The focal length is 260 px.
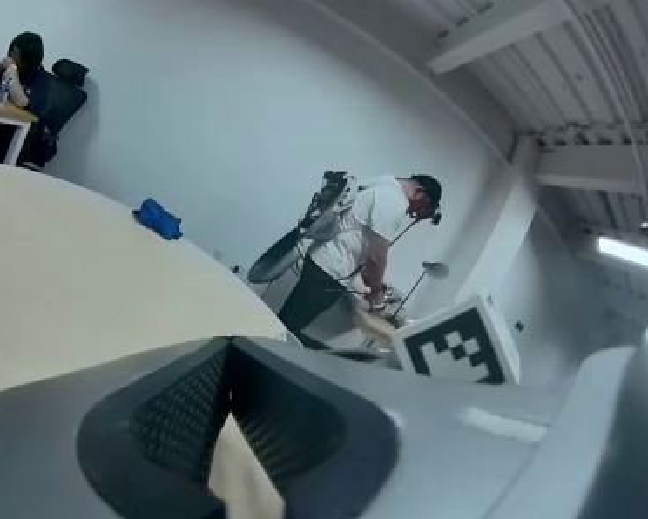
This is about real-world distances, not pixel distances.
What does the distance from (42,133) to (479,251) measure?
3259 millimetres

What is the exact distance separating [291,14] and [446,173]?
1629 millimetres

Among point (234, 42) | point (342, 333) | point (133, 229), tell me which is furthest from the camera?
point (342, 333)

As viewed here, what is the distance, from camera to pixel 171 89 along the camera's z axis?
1.30 m

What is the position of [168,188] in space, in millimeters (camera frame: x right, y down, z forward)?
(-1024, -462, 1502)

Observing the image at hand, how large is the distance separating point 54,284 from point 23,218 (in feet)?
0.58

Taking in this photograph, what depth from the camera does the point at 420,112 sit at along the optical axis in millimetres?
1825

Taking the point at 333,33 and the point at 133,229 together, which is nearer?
the point at 133,229

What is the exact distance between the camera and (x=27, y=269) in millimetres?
204

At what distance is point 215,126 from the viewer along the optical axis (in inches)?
57.77

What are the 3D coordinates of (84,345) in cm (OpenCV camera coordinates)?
(-25.2, 11.0, 21.1)

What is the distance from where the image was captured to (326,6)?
1.33m

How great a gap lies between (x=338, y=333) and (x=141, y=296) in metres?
1.78

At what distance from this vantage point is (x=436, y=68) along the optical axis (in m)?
1.62

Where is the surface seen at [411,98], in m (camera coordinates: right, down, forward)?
(0.707, -1.132, 1.776)

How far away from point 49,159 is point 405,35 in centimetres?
265.6

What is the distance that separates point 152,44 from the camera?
1146 millimetres

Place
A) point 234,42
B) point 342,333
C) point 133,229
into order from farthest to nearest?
point 342,333
point 234,42
point 133,229

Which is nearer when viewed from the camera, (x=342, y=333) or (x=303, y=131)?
(x=303, y=131)

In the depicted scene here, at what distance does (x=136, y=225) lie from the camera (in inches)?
21.87

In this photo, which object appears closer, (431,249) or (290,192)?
(290,192)

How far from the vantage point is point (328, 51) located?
1.52 metres

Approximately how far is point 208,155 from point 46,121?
1.13 metres
